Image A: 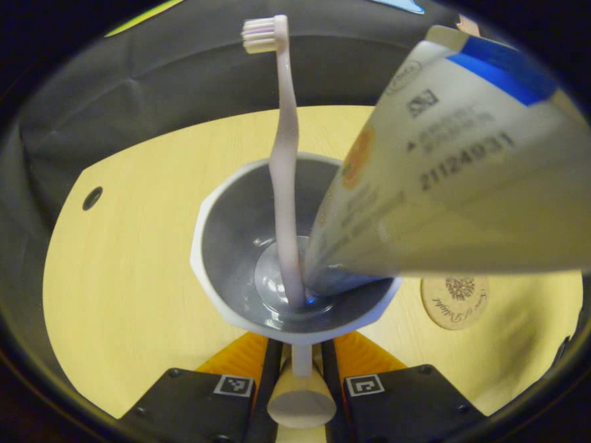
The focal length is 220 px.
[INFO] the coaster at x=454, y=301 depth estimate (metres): 0.15
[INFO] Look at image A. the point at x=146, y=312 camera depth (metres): 0.15
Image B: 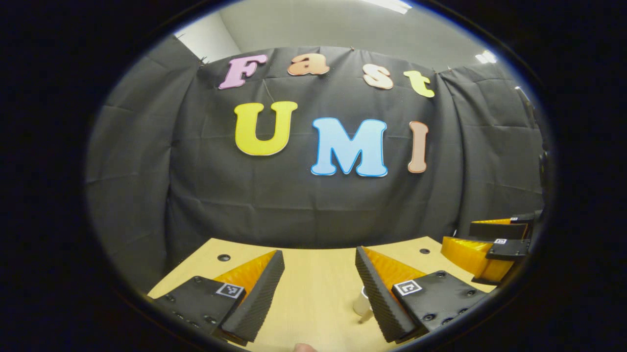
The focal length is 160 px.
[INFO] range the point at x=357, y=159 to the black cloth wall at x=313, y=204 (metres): 0.32
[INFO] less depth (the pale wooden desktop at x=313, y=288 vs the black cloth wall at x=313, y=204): pale wooden desktop
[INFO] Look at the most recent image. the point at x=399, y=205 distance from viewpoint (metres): 0.72
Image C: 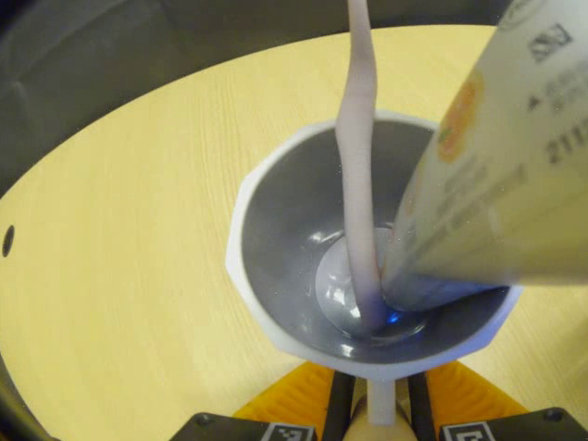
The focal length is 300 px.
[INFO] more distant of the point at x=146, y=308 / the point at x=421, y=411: point at x=146, y=308
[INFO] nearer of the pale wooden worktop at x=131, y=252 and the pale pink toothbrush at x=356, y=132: pale pink toothbrush
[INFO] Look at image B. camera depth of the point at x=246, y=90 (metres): 0.61
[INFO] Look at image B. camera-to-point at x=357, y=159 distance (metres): 0.70
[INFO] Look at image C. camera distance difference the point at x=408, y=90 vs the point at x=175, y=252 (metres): 0.04
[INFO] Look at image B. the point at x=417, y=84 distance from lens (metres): 0.66
